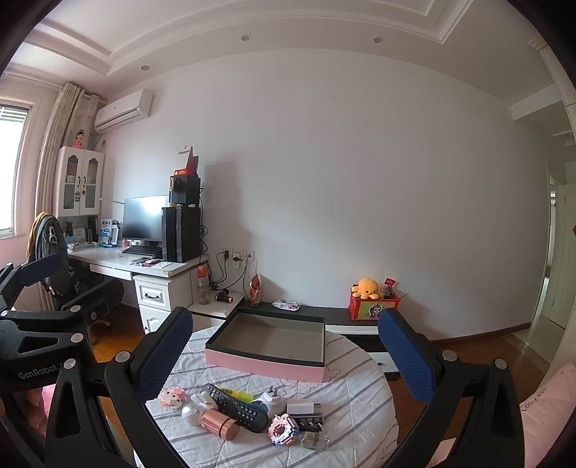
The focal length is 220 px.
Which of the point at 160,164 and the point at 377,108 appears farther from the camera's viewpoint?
the point at 160,164

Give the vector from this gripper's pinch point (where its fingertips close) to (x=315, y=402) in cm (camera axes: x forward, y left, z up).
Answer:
(23.3, -6.2, -27.6)

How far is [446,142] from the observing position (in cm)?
134.4

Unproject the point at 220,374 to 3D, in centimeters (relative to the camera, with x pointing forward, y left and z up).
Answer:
(43.1, 14.4, -29.2)

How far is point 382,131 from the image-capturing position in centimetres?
141.9

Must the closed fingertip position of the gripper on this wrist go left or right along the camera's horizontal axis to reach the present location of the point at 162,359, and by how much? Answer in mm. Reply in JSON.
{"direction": "left", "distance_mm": 51}

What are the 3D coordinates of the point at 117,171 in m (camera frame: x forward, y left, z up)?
(1.727, 1.727, 0.775)

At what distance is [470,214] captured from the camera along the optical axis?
1381mm

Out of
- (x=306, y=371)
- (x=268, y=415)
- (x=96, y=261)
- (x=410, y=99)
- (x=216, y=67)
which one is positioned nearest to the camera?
(x=268, y=415)

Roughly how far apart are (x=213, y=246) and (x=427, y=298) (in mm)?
1781

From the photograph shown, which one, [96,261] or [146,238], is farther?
[146,238]

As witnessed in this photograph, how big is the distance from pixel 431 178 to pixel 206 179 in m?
1.784

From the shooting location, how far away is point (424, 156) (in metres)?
1.395

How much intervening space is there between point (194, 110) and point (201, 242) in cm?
116.8

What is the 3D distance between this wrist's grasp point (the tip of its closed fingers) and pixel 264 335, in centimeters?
54.9

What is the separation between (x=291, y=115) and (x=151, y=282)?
5.015 feet

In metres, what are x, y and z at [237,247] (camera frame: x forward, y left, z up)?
(1.642, 0.350, -0.004)

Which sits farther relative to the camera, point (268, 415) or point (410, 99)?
point (410, 99)

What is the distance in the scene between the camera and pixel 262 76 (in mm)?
1469

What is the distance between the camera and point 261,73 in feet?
4.806

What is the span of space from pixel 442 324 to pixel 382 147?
1584 millimetres

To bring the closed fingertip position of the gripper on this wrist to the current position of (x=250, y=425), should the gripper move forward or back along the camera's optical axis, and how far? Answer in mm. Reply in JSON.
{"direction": "forward", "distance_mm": 159}

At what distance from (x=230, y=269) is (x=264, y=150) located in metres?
0.929

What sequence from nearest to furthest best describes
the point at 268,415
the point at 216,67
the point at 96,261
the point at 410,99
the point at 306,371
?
the point at 268,415
the point at 306,371
the point at 96,261
the point at 410,99
the point at 216,67

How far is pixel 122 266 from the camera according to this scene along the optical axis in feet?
3.890

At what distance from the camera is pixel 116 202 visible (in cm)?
175.9

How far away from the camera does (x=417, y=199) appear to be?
144.3cm
